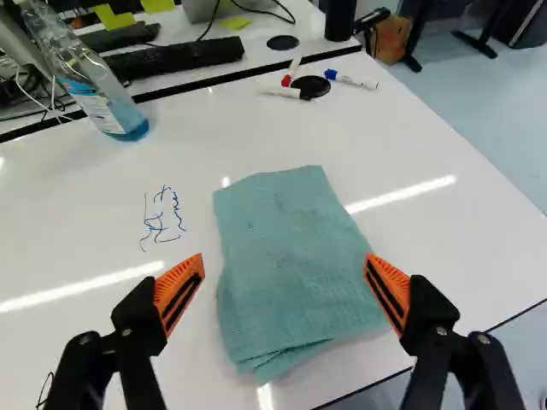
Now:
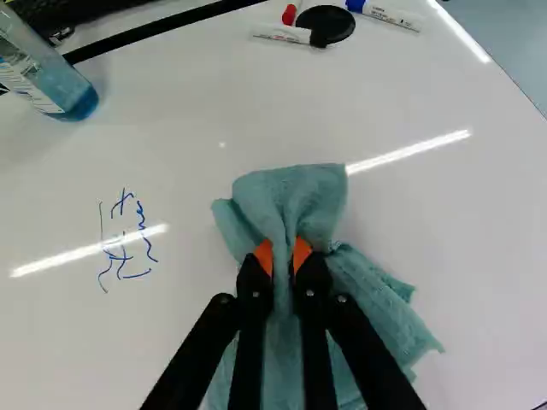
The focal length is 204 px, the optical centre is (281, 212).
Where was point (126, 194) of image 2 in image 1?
[166, 187]
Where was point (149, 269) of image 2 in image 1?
[179, 236]
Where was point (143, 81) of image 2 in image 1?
[182, 118]
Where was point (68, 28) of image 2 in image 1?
[128, 81]
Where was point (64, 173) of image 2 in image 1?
[119, 174]
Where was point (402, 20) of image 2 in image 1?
[362, 84]
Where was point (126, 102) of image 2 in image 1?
[170, 130]
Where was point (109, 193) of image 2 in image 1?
[152, 187]
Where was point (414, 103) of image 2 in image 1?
[370, 133]
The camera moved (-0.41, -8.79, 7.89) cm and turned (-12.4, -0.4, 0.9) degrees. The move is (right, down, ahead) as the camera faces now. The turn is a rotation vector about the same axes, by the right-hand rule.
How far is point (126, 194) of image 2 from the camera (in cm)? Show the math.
Match in image 1: (166, 187)
Lens distortion: small
Without the rotation = (166, 187) rotated by (12.4, 0.4, -0.9) degrees = (161, 142)
Parallax in y = 142 - 194 = -52 px
Pixels from centre = 142 - 212 = -70 px
Depth = (focal length · move down - pixels from centre · move ahead) / parallax = (204 · (-8.79) - (-70) · 7.89) / (-52) = (-1793.16 - (-552.3)) / (-52) = -1240.86 / (-52) = 23.9 cm
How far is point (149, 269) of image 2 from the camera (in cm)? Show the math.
Match in image 1: (179, 236)
Lens distortion: small
Without the rotation = (179, 236) rotated by (12.4, 0.4, -0.9) degrees = (181, 193)
Parallax in y = 193 - 269 = -76 px
Pixels from centre = 193 - 212 = -19 px
Depth = (focal length · move down - pixels from centre · move ahead) / parallax = (204 · (-8.79) - (-19) · 7.89) / (-76) = (-1793.16 - (-149.91)) / (-76) = -1643.25 / (-76) = 21.6 cm
